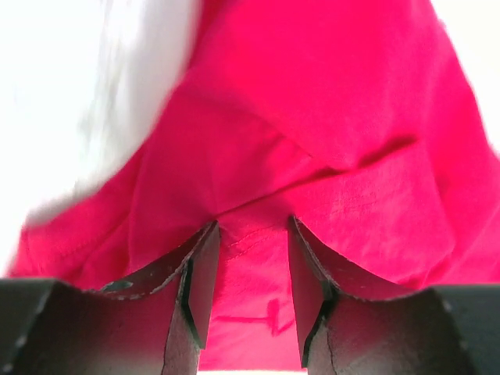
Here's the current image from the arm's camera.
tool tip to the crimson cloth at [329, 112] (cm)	6.4
